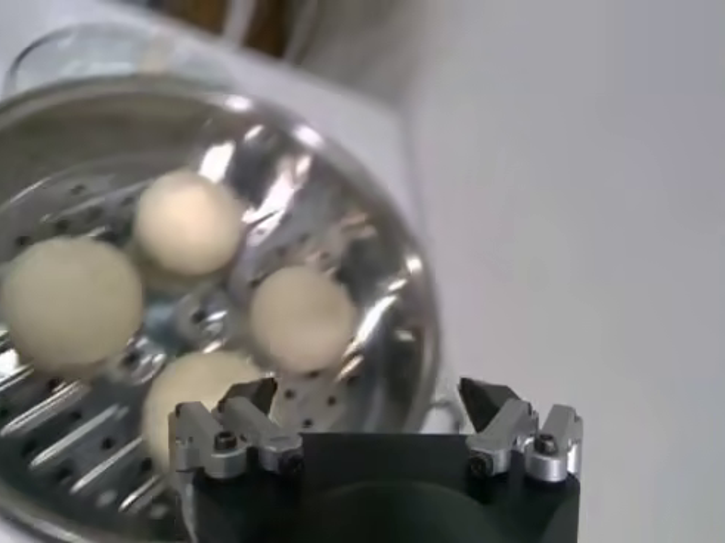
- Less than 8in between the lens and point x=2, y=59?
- no
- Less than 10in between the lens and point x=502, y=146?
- no
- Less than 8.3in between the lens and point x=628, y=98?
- no
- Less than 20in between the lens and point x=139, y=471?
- yes
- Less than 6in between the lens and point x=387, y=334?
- no
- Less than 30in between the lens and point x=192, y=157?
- yes
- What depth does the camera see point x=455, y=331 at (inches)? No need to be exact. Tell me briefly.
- Depth: 24in.
